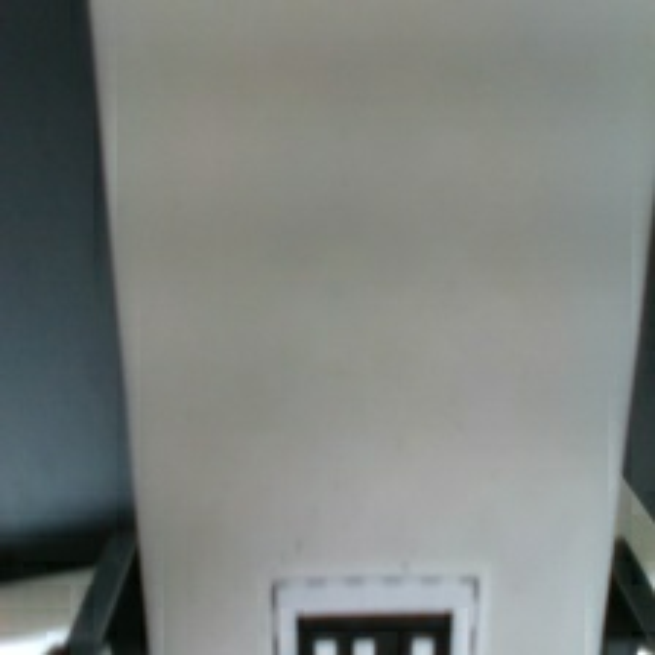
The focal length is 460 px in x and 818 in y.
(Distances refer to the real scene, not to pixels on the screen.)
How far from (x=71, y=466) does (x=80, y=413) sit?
2.0cm

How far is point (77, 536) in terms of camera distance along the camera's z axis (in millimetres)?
275

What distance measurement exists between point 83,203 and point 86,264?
0.061ft

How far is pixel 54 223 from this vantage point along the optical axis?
0.791 feet

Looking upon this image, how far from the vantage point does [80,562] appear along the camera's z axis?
0.913 ft

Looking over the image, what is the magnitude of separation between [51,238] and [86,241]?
1.8cm

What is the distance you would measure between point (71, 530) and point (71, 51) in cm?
15.4

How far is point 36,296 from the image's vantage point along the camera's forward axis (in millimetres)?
247

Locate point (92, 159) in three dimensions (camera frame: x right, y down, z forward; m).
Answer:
(-0.122, -0.047, 0.236)

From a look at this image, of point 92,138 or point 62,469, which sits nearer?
point 92,138

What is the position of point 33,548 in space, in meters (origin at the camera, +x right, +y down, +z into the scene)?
(-0.177, 0.075, 0.275)

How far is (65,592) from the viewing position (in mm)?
276

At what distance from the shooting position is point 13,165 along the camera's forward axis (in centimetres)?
23.4

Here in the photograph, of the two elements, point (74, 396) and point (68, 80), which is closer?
point (68, 80)

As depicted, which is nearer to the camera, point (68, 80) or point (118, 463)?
point (68, 80)

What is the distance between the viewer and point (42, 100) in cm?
23.0

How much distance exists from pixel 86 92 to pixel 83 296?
6.1 centimetres

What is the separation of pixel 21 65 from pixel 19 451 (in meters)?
0.121

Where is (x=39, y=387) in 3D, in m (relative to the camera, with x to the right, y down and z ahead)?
(-0.162, 0.020, 0.257)

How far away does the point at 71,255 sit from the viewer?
0.803 feet

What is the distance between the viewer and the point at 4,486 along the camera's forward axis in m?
0.266
